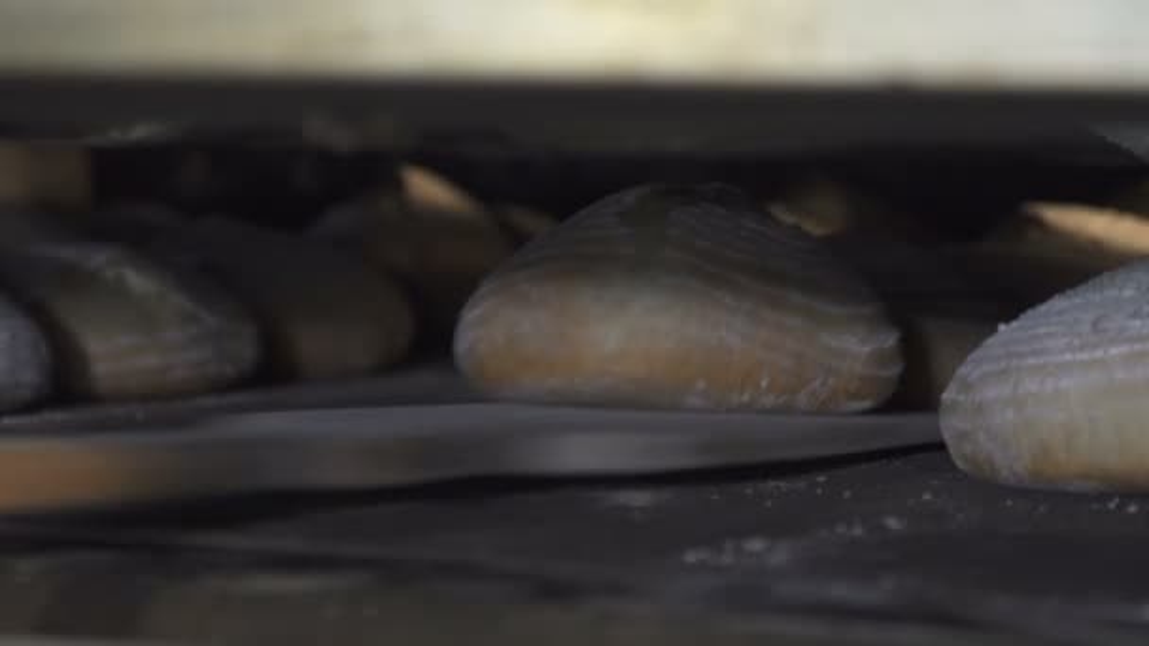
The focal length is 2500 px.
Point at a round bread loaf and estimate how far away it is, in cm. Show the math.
Location: (679, 314)
Endpoints: (467, 306), (894, 329)
Size in the image = sqrt((894 - 467)^2 + (329 - 306)^2) = 428 px
Physical size: about 22.0 cm
Depth = focal length * physical size / size in the image = 2500 * 22.0 / 428 = 128.5 cm
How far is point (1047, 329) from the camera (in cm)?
116.9
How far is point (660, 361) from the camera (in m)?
1.261
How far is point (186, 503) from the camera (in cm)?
111.1
